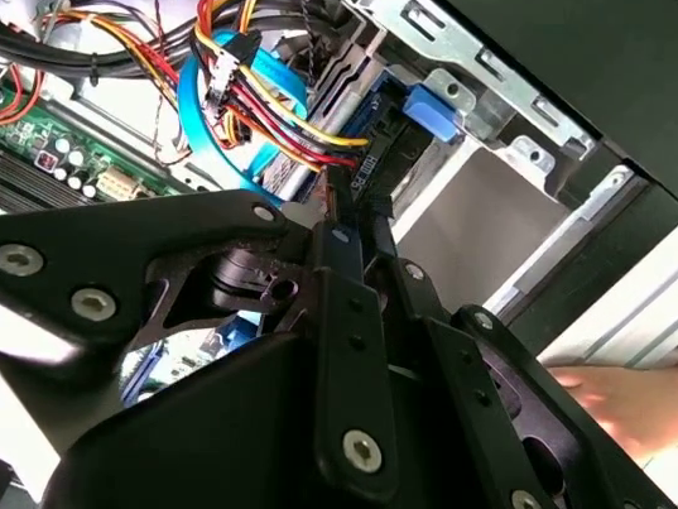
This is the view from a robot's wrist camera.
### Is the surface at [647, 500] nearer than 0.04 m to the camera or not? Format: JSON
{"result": false}

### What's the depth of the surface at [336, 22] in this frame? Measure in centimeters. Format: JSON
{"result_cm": 24.7}

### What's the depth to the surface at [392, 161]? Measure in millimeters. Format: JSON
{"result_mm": 165}

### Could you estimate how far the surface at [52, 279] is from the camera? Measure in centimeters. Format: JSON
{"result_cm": 6.7}

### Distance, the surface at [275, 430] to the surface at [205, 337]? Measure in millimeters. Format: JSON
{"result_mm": 306}

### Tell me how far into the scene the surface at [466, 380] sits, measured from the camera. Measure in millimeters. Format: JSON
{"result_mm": 88}

